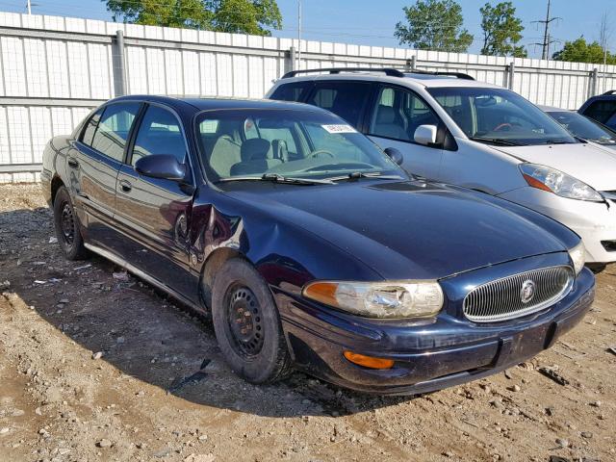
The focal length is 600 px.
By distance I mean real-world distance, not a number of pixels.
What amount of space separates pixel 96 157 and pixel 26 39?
6.57m

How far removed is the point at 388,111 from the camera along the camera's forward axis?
636 centimetres

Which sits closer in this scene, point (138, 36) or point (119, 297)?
point (119, 297)

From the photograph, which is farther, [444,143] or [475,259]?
[444,143]

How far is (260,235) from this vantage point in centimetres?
317

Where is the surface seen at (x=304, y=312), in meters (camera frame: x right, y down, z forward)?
(-0.02, 0.39, 2.83)

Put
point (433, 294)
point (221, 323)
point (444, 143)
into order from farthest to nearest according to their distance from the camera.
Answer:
1. point (444, 143)
2. point (221, 323)
3. point (433, 294)

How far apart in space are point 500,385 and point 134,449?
6.78ft

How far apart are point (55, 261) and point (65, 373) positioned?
2579 millimetres

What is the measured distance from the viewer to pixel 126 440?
9.46 feet

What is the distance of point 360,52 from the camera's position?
13531mm

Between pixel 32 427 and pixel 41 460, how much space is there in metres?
0.34

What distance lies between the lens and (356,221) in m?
3.18

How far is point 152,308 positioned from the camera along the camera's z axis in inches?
181

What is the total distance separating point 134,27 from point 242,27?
39748 mm

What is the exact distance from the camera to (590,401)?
332 cm

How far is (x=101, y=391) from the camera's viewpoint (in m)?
3.36

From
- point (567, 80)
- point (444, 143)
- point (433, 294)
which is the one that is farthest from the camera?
point (567, 80)

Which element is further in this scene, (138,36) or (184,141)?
(138,36)

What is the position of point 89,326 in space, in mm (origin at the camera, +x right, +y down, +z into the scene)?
(-1562, 686, 4266)

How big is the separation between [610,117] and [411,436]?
8.33m

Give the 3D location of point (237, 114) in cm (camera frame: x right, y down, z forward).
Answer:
(-50, -82, 419)

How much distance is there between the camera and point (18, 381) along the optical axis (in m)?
3.49
